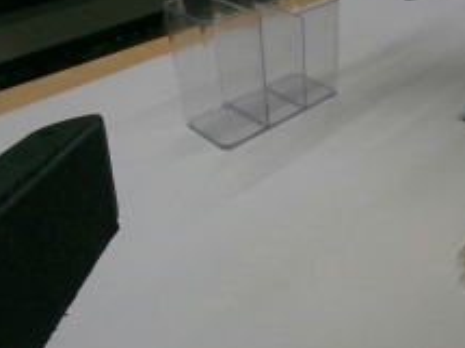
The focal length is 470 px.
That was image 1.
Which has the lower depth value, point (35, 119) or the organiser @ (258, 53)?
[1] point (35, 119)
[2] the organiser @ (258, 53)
[2] the organiser @ (258, 53)
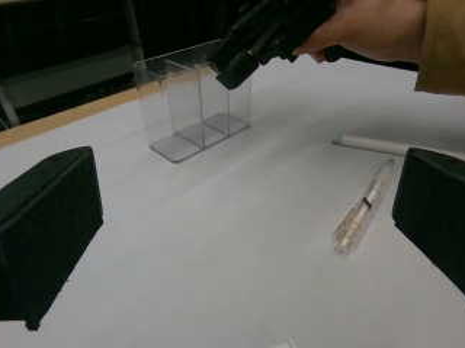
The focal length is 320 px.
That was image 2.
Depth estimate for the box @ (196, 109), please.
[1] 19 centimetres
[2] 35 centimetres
[2] 35 centimetres
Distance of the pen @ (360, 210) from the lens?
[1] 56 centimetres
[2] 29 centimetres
[2] 29 centimetres
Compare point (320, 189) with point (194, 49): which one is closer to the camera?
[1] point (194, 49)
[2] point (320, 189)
[2] point (320, 189)
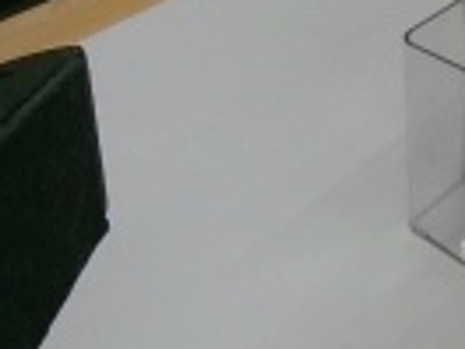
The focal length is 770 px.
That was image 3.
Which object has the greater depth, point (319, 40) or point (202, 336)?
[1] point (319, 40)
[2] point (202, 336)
[1] point (319, 40)
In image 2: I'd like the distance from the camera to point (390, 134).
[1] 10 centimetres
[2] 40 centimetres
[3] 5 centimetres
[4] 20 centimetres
[2] 40 centimetres
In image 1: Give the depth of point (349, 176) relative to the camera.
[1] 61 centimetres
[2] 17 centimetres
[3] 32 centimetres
[3] 32 centimetres
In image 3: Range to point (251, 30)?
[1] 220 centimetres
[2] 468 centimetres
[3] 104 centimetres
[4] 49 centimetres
[4] 49 centimetres
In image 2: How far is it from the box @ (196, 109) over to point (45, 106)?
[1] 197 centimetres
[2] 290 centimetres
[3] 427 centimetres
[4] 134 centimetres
[1] 197 centimetres
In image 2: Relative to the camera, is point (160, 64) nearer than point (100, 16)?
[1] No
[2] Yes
[2] Yes
